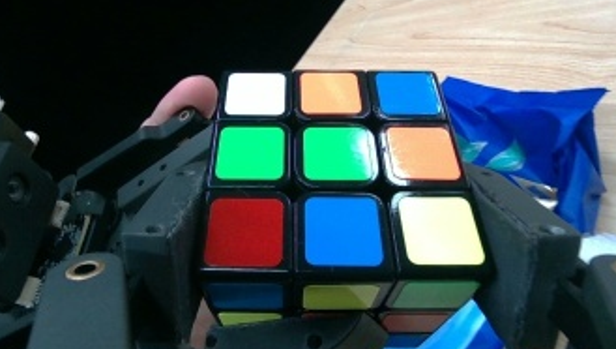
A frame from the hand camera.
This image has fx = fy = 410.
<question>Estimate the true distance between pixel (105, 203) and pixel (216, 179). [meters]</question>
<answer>around 0.083 meters</answer>
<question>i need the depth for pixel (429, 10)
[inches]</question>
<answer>around 14.9 inches</answer>
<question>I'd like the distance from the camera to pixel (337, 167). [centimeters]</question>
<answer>around 8.0 centimeters</answer>
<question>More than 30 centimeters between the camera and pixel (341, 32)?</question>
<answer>yes</answer>
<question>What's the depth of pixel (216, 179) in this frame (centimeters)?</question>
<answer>around 7.6 centimeters</answer>
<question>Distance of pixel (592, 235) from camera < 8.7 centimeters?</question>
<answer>no</answer>
